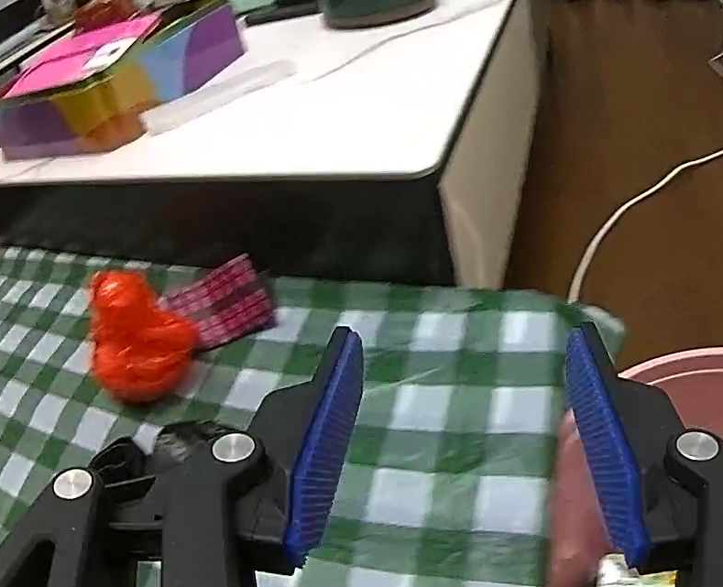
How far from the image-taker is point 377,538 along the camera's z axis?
273 mm

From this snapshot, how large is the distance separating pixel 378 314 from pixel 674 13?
179.7cm

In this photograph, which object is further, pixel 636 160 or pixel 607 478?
pixel 636 160

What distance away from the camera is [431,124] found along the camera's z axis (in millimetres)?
367

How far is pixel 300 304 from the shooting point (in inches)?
16.46

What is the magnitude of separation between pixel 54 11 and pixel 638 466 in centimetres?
201.2

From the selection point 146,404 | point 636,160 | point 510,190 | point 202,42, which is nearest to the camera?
point 146,404

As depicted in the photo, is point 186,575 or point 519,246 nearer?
point 186,575

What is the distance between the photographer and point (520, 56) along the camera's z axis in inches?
25.46

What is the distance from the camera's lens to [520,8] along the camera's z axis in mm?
648

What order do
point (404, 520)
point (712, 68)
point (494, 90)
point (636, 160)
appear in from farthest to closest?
point (712, 68), point (636, 160), point (494, 90), point (404, 520)

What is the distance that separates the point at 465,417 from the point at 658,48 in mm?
1484

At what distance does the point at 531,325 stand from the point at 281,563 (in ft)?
0.975

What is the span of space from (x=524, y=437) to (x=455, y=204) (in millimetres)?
165

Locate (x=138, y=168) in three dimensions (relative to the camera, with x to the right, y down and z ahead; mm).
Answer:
(-185, -94, 429)

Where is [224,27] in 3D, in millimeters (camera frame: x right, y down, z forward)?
(-162, -285, 564)

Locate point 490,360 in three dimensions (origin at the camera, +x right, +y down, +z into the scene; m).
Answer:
(0.077, 0.042, 0.336)

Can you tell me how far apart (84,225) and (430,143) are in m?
0.349

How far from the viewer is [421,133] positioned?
36.0 centimetres

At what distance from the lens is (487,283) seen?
0.498 metres

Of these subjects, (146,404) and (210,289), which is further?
(210,289)

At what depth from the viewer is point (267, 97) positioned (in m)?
0.473

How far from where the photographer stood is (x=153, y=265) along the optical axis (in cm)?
49.3
